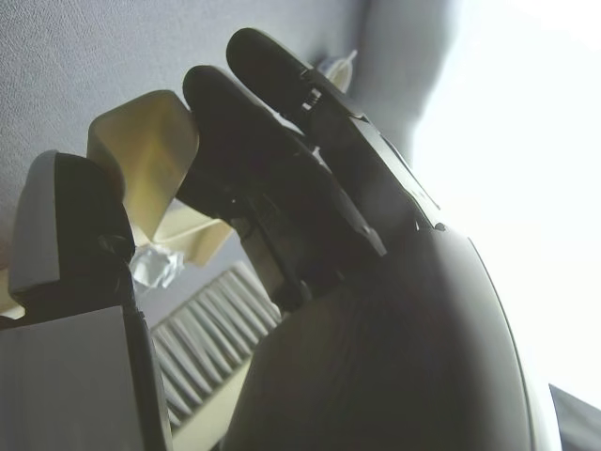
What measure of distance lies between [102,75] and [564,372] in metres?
0.744

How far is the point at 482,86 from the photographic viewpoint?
0.987ft

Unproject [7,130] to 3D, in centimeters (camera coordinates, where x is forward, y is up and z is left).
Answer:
(12.4, 4.5, 12.9)

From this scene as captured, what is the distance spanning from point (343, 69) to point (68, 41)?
222 millimetres

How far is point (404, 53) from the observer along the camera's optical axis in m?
0.306

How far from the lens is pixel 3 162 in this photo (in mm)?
128

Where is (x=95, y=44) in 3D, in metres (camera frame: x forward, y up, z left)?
(0.132, 0.086, 0.099)

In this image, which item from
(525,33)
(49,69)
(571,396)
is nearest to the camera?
(49,69)

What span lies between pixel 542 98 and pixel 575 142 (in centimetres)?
5.7

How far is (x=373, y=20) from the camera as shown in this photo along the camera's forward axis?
30.0cm

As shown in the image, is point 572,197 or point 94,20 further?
point 572,197

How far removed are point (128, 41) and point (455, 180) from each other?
14.34 inches

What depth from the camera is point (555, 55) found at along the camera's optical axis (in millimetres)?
257

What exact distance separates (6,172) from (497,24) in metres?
0.349

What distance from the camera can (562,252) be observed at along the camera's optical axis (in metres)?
0.389

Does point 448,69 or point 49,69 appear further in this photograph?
point 448,69

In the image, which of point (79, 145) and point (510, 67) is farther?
point (510, 67)

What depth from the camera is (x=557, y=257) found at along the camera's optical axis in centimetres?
39.8

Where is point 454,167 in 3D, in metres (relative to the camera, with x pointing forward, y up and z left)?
(0.382, 0.089, -0.164)

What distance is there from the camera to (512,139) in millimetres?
324

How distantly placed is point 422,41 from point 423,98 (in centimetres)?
5.5

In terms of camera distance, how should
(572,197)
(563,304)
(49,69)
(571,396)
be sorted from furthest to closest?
(571,396) → (563,304) → (572,197) → (49,69)

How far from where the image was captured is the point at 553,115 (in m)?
0.289
